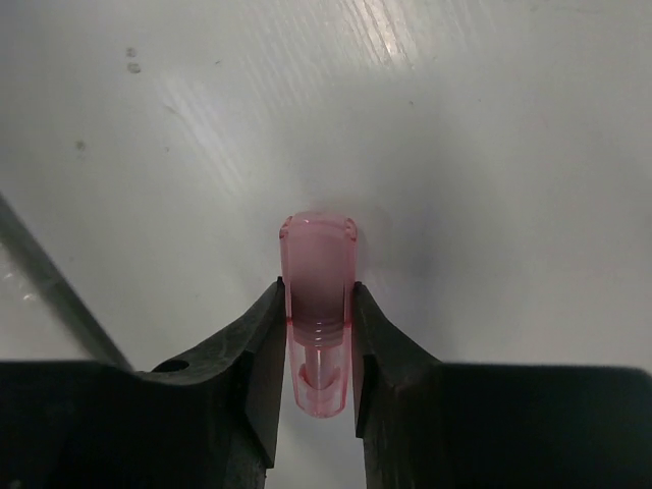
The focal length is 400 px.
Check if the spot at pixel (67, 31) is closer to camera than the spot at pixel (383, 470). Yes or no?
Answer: no
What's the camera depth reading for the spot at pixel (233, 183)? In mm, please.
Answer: 154 millimetres
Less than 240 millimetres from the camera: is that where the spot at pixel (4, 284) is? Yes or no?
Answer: yes
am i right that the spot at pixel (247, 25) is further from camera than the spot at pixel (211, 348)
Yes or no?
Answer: yes
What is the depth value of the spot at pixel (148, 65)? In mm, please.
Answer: 142 millimetres
